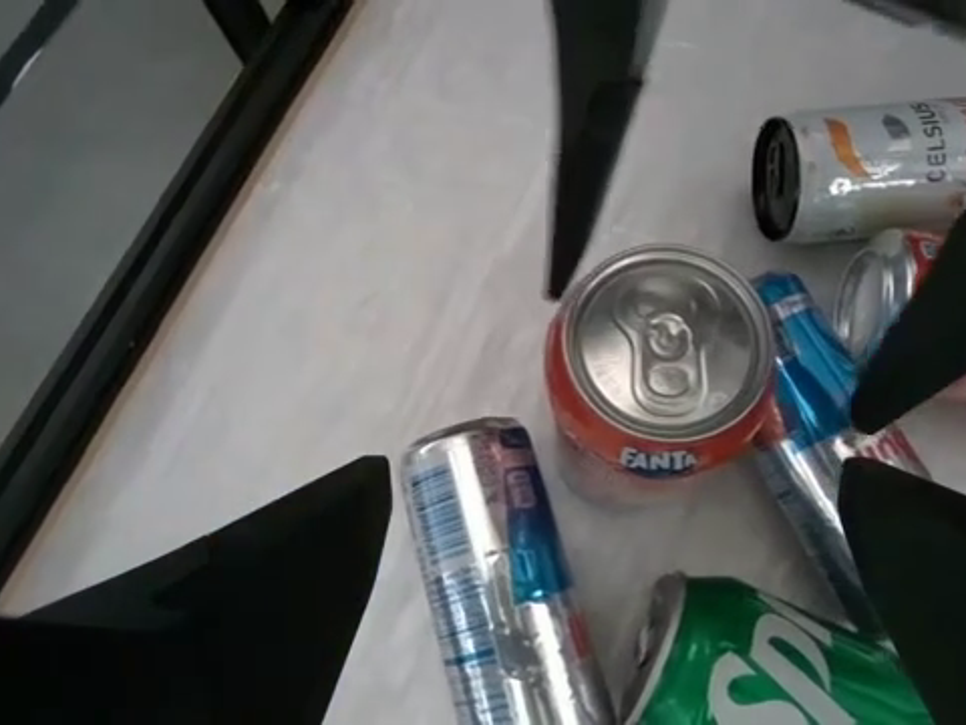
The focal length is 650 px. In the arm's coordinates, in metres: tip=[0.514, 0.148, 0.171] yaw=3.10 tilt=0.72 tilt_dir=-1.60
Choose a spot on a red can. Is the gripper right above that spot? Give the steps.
Red can: pixel (659, 343)
Spot straight below the gripper: (585, 561)
Gap right in the image ≈ 0.016 m
Gap up in the image ≈ 0.043 m
Image right, in the arm's axes = (cos(yaw), sin(yaw)) = (cos(3.10), sin(3.10)) = (-0.999, 0.042)
Image up, in the arm's axes = (-sin(yaw), cos(yaw)) = (-0.042, -0.999)
Move = gap right · image right + gap up · image up = 0.016 · (-0.999, 0.042) + 0.043 · (-0.042, -0.999) = (-0.018, -0.042) m
Goal = tip + move = (0.514, 0.148) + (-0.018, -0.042) = (0.496, 0.106) m
Distance to move = √((-0.018)² + (-0.042)²) = 0.046 m
Lined up (within 0.02 m)? 0.046 ≥ 0.02, so no
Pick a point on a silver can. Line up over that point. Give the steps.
Silver can: pixel (526, 677)
Spot straight below the gripper: (585, 561)
Gap right in the image ≈ -0.020 m
Gap up in the image ≈ -0.039 m
Image right, in the arm's axes = (cos(yaw), sin(yaw)) = (cos(3.10), sin(3.10)) = (-0.999, 0.042)
Image up, in the arm's axes = (-sin(yaw), cos(yaw)) = (-0.042, -0.999)
Move = gap right · image right + gap up · image up = -0.020 · (-0.999, 0.042) + (-0.039) · (-0.042, -0.999) = (0.022, 0.038) m
Goal = tip + move = (0.514, 0.148) + (0.022, 0.038) = (0.536, 0.186) m
Distance to move = √(0.022² + 0.038²) = 0.044 m
Lined up to begin with (within 0.02 m)? 0.044 ≥ 0.02, so no
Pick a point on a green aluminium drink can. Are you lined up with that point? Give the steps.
Green aluminium drink can: pixel (749, 663)
Spot straight below the gripper: (585, 561)
Gap right in the image ≈ 0.047 m
Gap up in the image ≈ -0.035 m
Image right, in the arm's axes = (cos(yaw), sin(yaw)) = (cos(3.10), sin(3.10)) = (-0.999, 0.042)
Image up, in the arm's axes = (-sin(yaw), cos(yaw)) = (-0.042, -0.999)
Move = gap right · image right + gap up · image up = 0.047 · (-0.999, 0.042) + (-0.035) · (-0.042, -0.999) = (-0.045, 0.037) m
Goal = tip + move = (0.514, 0.148) + (-0.045, 0.037) = (0.469, 0.185) m
Distance to move = √((-0.045)² + 0.037²) = 0.058 m
Lined up (within 0.02 m)? 0.058 ≥ 0.02, so no
